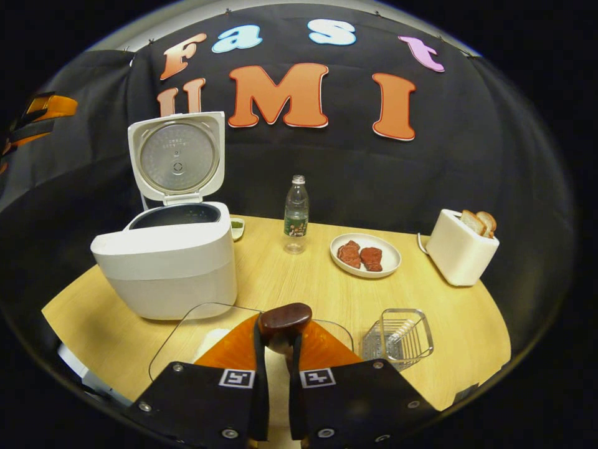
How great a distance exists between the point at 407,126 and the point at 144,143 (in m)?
0.791

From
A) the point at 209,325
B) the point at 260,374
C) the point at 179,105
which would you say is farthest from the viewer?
the point at 179,105

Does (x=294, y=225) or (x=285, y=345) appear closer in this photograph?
(x=285, y=345)

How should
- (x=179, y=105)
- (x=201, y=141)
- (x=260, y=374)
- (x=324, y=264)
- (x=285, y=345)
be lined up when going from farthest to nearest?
(x=179, y=105)
(x=324, y=264)
(x=201, y=141)
(x=285, y=345)
(x=260, y=374)

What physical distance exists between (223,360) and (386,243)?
0.584m

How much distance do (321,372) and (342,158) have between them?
0.688 metres

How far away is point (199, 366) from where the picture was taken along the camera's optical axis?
2.32 inches

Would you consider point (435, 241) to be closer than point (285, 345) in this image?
No

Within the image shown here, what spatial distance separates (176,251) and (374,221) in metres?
0.699

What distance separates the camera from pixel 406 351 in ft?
0.784

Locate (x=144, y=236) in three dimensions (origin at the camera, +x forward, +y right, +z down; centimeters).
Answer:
(22.2, -22.0, 1.7)

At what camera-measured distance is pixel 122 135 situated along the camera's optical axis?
0.611 metres

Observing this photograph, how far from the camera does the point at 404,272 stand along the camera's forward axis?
469mm

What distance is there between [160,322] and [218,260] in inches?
8.34

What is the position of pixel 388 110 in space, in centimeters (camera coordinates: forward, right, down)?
(53.2, 32.3, -44.5)

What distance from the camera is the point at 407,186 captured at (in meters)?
0.656

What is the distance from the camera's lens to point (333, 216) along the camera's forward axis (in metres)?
0.764

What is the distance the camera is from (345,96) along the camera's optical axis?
20.94 inches

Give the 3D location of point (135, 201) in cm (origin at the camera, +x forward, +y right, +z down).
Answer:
(81.8, -89.1, -15.6)

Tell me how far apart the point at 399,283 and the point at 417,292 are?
0.178 ft

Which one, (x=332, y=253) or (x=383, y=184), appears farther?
(x=383, y=184)

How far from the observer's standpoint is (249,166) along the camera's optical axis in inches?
27.81

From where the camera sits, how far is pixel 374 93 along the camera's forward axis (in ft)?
1.671
